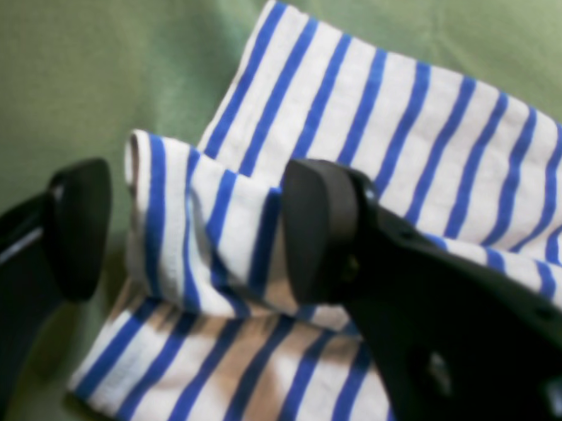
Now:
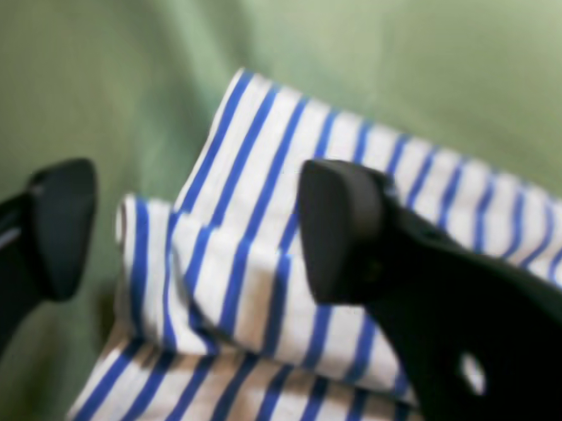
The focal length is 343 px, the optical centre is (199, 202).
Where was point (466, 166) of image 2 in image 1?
[539, 118]
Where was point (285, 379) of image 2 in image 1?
[323, 347]
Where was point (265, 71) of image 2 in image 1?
[300, 3]
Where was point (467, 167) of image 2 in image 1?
[539, 118]
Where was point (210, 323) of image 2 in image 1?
[237, 281]
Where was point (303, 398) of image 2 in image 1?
[343, 368]
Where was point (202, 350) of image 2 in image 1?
[229, 312]
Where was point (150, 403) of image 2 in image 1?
[167, 371]
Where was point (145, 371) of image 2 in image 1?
[162, 335]
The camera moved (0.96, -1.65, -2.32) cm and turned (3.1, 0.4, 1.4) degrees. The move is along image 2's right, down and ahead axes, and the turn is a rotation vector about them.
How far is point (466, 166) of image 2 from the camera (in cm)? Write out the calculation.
Same point in image 1: (539, 118)
Lens distortion: too large to triangulate
Depth by eye ≈ 18.1 cm
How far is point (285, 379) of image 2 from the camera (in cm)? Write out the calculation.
Same point in image 1: (323, 347)
Lens distortion: small
Corrected for the turn = (323, 347) rotated by (-3.1, -0.4, -1.4) degrees = (327, 366)
Parallax in x = 327 - 285 = 42 px
Pixels from centre = 327 - 199 = 128 px
Depth = (focal length × move right - pixels from centre × move ahead) / parallax = (343 × 0.96 - 128 × (-2.32)) / 42 = (329.28 - (-296.96)) / 42 = 626.24 / 42 = 14.9 cm
